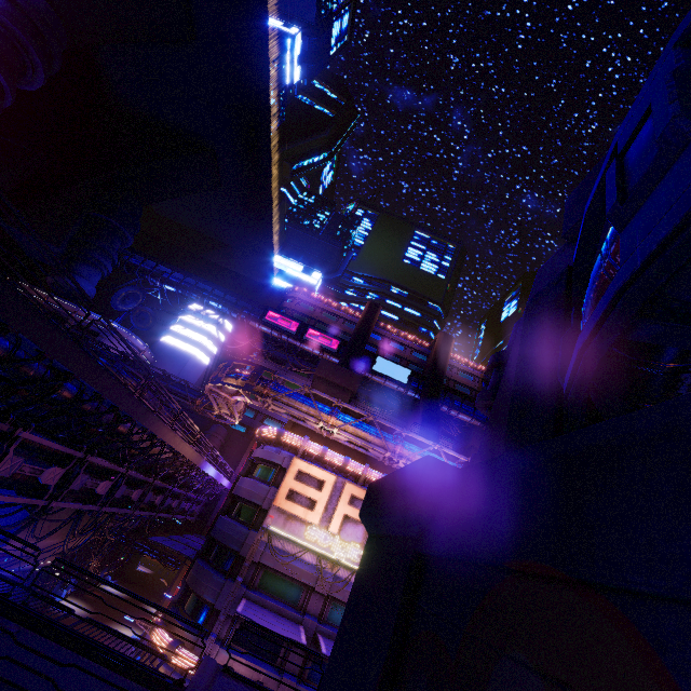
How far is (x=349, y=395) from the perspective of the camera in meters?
31.1

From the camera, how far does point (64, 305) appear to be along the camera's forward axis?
1940 inches

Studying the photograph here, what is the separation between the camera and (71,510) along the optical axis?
23.1 metres

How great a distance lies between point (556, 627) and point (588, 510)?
825mm

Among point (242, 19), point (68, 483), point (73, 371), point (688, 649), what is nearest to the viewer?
point (688, 649)

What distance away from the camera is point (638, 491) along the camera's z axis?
199 centimetres

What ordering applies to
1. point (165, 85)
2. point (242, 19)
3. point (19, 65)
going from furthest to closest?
point (165, 85), point (242, 19), point (19, 65)

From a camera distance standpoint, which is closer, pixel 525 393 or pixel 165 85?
pixel 525 393

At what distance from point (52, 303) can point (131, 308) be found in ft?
34.2

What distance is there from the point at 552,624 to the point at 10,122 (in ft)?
258

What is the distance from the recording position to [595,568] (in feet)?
6.70

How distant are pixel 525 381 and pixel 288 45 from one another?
303ft

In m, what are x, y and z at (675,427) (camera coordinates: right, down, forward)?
(1.85, 0.46, 1.94)

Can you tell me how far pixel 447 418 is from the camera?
60.7m

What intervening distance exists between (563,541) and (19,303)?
37.0ft

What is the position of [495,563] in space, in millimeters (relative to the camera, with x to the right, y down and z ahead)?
(1284, 1868, 2967)

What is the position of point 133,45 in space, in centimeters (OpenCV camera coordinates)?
(-3297, -4656, 5369)

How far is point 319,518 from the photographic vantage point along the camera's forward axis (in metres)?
23.0

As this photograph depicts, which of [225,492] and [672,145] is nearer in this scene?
[672,145]

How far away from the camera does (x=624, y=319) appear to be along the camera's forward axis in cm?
244

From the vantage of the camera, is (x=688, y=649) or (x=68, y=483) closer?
(x=688, y=649)

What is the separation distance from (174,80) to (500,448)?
2863 inches

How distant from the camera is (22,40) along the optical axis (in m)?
34.0
